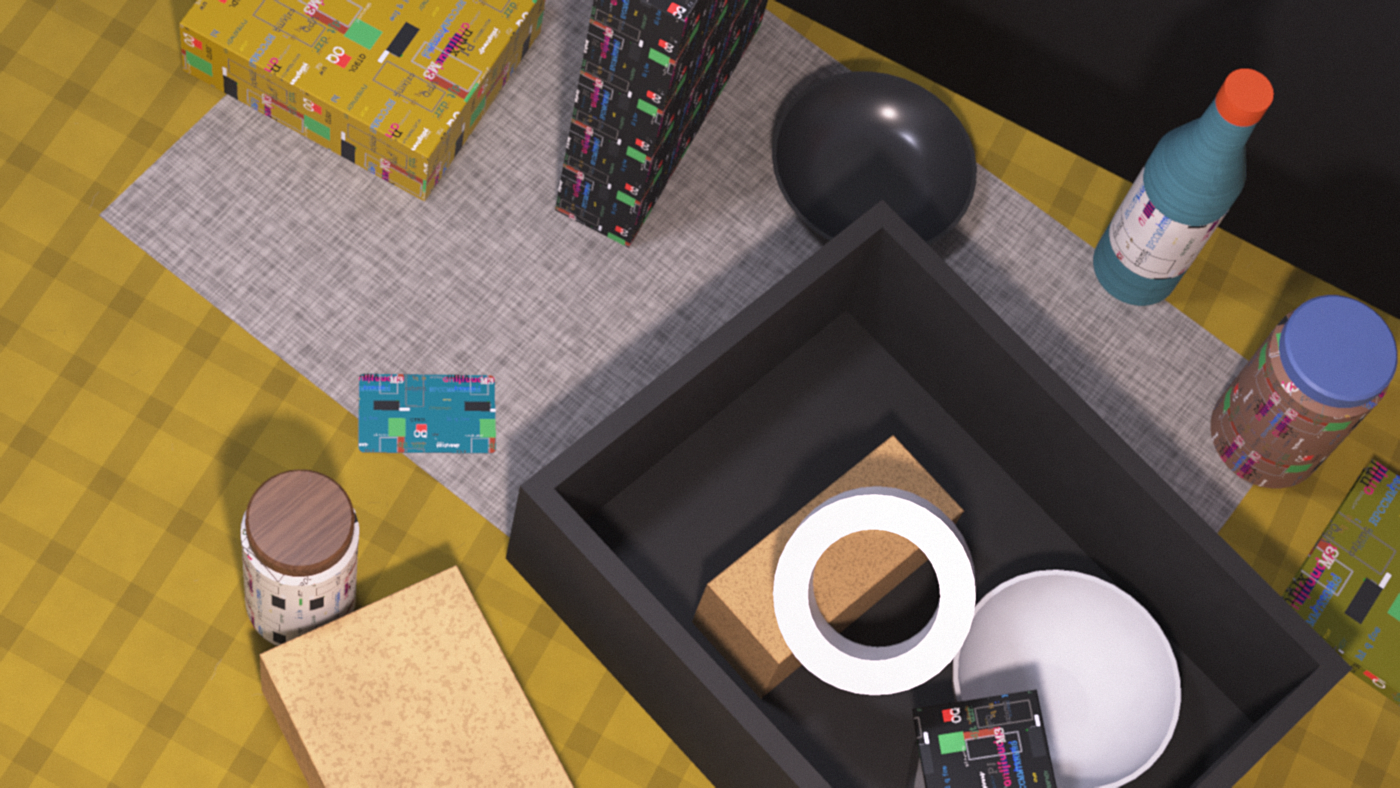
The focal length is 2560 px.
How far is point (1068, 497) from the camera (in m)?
1.611
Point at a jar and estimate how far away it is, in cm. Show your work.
Pixel: (1304, 391)
Edges: (1258, 349), (1349, 433)
Apparent size = √((1349 - 1258)² + (433 - 349)²) = 124 px
Actual size ≈ 7.6 cm
Distance from the camera = focal length · actual size / apparent size = 2560 · 7.6 / 124 = 156.9 cm
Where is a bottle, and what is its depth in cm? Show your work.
Pixel: (1181, 195)
Edges: (1148, 159), (1226, 211)
Apparent size = √((1226 - 1148)² + (211 - 159)²) = 94 px
Actual size ≈ 5.9 cm
Distance from the camera = focal length · actual size / apparent size = 2560 · 5.9 / 94 = 160.7 cm
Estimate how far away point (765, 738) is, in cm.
143.5
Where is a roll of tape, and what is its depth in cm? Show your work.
Pixel: (844, 654)
Edges: (874, 487), (874, 694)
Apparent size = 694 - 487 = 207 px
Actual size ≈ 11.9 cm
Distance from the camera = focal length · actual size / apparent size = 2560 · 11.9 / 207 = 147.2 cm
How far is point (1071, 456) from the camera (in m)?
1.576
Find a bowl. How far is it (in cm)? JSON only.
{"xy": [1076, 672], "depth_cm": 159.9}
